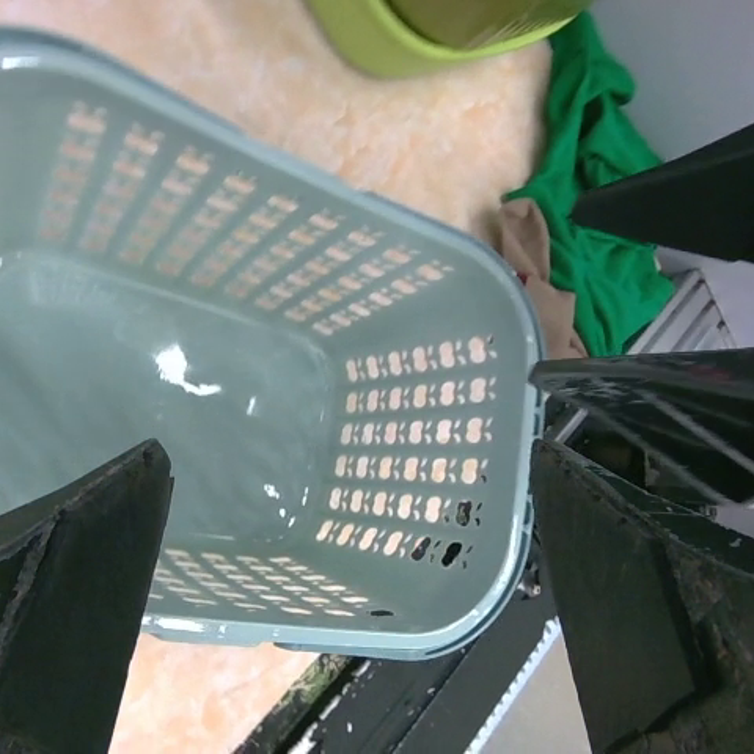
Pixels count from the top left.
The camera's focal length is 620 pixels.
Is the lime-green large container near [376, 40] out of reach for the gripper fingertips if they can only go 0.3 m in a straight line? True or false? true
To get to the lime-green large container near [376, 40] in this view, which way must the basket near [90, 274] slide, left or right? right
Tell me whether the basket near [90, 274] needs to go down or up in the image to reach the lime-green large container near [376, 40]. up
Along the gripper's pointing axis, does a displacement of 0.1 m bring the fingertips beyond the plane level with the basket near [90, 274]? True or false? false
